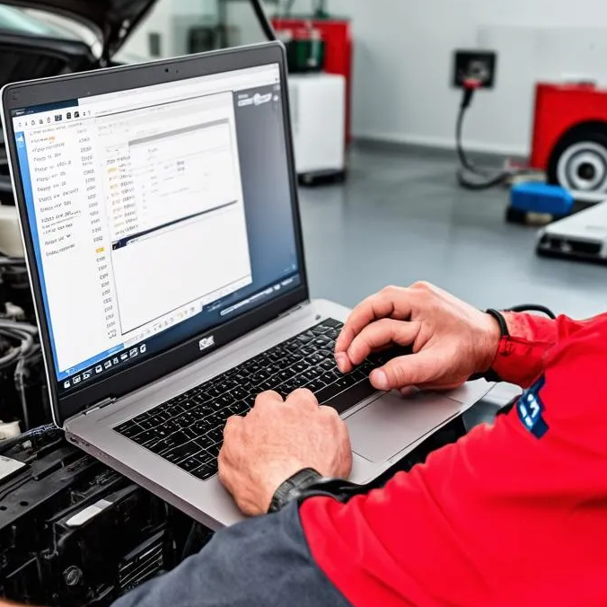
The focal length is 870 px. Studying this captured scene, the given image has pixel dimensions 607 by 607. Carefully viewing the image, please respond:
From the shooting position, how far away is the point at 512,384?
3.95ft

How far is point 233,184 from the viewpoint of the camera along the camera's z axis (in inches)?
45.4

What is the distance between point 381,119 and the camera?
5561 millimetres

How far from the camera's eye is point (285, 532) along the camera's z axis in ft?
2.06

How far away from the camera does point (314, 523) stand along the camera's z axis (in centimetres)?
63

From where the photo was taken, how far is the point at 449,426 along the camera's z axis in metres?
1.14

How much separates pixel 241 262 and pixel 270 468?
0.44m

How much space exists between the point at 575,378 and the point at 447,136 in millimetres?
4903

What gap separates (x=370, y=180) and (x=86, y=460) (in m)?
3.65

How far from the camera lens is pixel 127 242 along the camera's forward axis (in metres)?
0.99

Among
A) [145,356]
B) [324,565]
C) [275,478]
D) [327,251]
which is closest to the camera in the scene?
[324,565]

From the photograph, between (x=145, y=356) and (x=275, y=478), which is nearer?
(x=275, y=478)

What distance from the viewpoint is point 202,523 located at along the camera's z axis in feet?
2.72

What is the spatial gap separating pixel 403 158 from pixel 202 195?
419 cm

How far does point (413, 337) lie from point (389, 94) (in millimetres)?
4594

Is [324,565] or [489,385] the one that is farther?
[489,385]

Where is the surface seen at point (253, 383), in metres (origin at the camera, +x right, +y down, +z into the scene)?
(-0.06, 0.10, 1.09)

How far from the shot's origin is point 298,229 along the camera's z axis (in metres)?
1.30

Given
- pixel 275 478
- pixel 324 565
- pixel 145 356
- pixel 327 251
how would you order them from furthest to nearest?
pixel 327 251
pixel 145 356
pixel 275 478
pixel 324 565

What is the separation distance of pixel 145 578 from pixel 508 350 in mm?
549

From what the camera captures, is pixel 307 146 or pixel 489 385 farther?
pixel 307 146

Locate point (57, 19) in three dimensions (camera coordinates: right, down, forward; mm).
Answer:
(-578, -667, 2019)

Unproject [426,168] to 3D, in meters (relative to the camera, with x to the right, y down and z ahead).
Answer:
(0.67, -0.74, 4.82)
